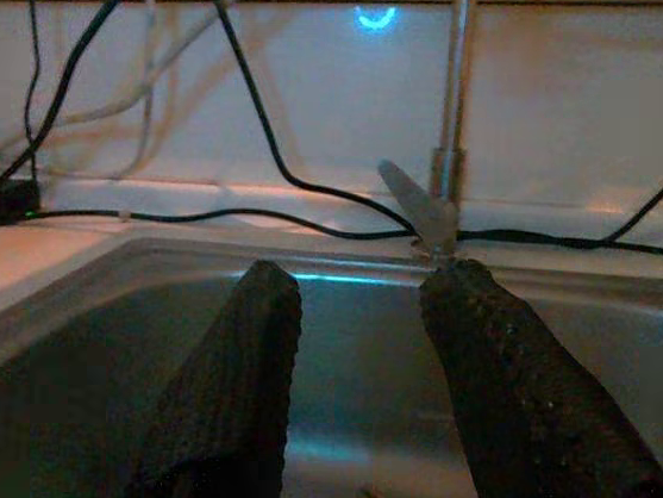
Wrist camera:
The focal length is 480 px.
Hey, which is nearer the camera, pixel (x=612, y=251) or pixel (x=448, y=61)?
Pixel (x=448, y=61)
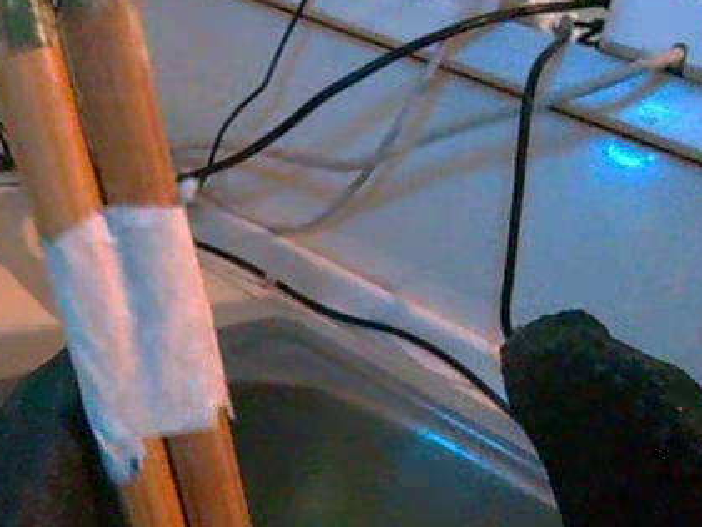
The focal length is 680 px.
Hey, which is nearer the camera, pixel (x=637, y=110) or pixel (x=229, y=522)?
Pixel (x=229, y=522)
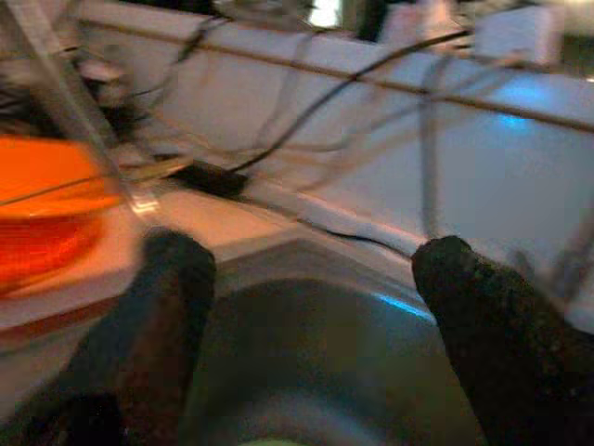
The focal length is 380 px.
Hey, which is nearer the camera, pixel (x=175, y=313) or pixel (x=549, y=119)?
Pixel (x=175, y=313)
